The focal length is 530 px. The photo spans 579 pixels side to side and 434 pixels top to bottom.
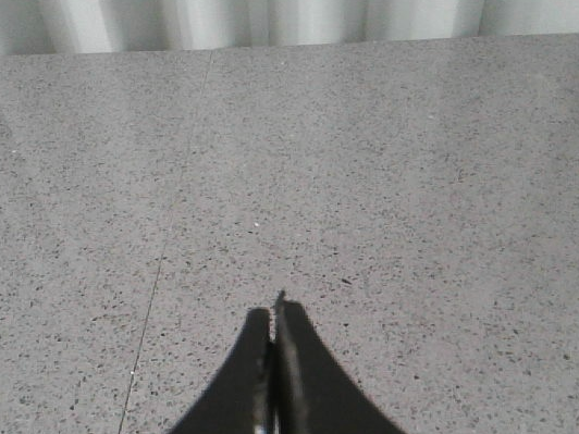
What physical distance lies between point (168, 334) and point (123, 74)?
13.82 inches

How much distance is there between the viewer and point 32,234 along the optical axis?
1.256ft

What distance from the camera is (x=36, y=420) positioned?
0.916 ft

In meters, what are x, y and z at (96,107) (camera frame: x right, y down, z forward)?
(-0.189, -0.108, 0.517)

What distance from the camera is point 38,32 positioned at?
63.0 centimetres

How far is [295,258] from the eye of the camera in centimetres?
36.1

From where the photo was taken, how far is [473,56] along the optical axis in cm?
57.6

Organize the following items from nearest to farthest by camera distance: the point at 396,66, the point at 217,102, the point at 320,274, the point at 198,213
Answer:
the point at 320,274, the point at 198,213, the point at 217,102, the point at 396,66

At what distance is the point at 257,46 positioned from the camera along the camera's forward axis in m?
0.635

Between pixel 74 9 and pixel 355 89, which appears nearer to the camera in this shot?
pixel 355 89

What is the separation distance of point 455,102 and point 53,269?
0.374 meters

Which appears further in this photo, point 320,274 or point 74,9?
point 74,9

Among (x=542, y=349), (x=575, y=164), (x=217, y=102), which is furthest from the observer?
(x=217, y=102)

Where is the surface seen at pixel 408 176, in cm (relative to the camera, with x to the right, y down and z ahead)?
(9.3, -3.2, 42.4)

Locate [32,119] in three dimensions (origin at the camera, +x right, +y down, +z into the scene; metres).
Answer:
(-0.246, -0.093, 0.502)

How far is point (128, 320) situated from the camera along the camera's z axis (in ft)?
1.067

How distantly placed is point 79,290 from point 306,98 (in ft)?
0.933

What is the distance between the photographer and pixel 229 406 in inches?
3.02

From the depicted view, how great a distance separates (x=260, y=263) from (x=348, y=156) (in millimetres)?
139

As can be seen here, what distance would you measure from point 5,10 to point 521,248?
589 millimetres

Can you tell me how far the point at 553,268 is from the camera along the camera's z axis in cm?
35.1

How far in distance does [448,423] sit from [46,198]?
1.063 feet
